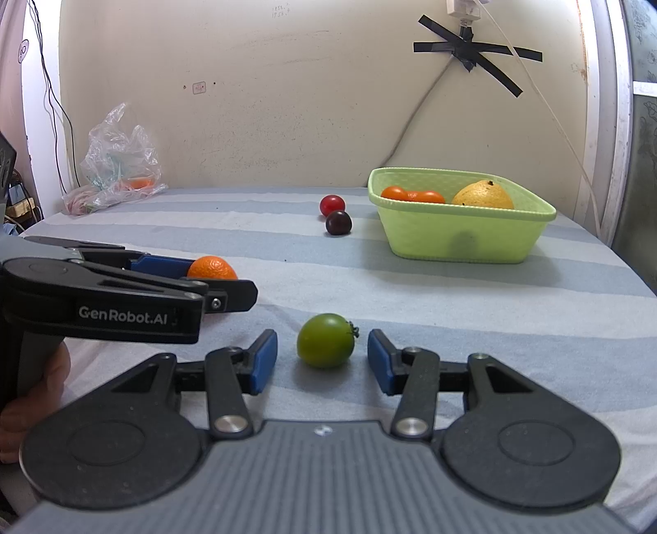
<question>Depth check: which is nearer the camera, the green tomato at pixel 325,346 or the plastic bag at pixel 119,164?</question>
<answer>green tomato</answer>
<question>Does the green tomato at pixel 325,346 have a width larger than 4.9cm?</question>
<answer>No.</answer>
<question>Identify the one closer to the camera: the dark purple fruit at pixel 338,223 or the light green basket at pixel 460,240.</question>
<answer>light green basket</answer>
